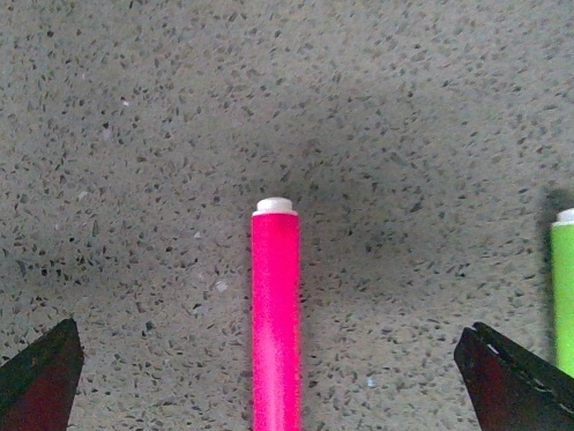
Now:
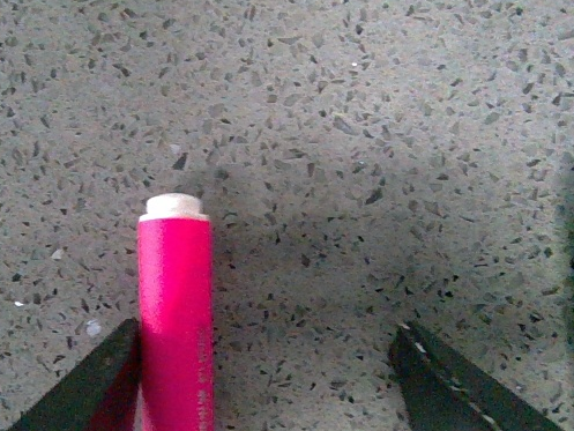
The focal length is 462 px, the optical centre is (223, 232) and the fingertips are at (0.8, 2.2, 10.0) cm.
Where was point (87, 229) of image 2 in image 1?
[219, 218]
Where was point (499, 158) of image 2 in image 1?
[500, 186]
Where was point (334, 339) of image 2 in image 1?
[385, 301]
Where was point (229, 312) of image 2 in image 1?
[315, 280]
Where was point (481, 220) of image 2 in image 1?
[486, 227]
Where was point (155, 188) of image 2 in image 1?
[268, 193]
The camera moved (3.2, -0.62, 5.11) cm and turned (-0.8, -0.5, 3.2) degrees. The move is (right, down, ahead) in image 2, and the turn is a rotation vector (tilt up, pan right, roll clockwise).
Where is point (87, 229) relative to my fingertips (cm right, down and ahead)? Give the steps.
Same point in image 1: (219, 218)
Lens distortion: small
Corrected for the turn = (219, 218) rotated by (0.8, 0.5, -3.2) degrees = (222, 212)
Shift in x = 222 - 87 = 135 px
Pixels from centre = 222 - 223 = -1 px
Depth = (focal length * move right - pixels from centre * move ahead) / shift = (462 * 3.2 - (-1) * 5.11) / 135 = (1478.4 - (-5.11)) / 135 = 1483.51 / 135 = 11.0 cm
Right of the camera = (x - centre x) * depth / focal length = (87 - 223) * 11.0 / 462 = -3.2 cm
Down from the camera = (y - centre y) * depth / focal length = (229 - 232) * 11.0 / 462 = -0.1 cm
Offset = (right, down, depth) - fingertips = (-3.2, -0.1, 11.0) - (0.8, 2.2, 10.0) = (-4.0, -2.3, 1.0) cm
Between the fingers? no
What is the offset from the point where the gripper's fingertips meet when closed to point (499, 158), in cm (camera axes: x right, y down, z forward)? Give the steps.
Same point in image 1: (500, 186)
Lens distortion: small
Corrected for the turn = (500, 186) rotated by (0.8, 0.5, -3.2) degrees = (503, 164)
Shift in y = 164 - 158 = 6 px, too small to triangulate
Depth ~ 10.4 cm
Right of the camera = (x - centre x) * depth / focal length = (499 - 223) * 10.4 / 462 = 6.2 cm
Down from the camera = (y - centre y) * depth / focal length = (158 - 232) * 10.4 / 462 = -1.7 cm
Offset = (right, down, depth) - fingertips = (6.2, -1.7, 10.4) - (0.8, 2.2, 10.0) = (5.4, -3.9, 0.4) cm
Between the fingers? no
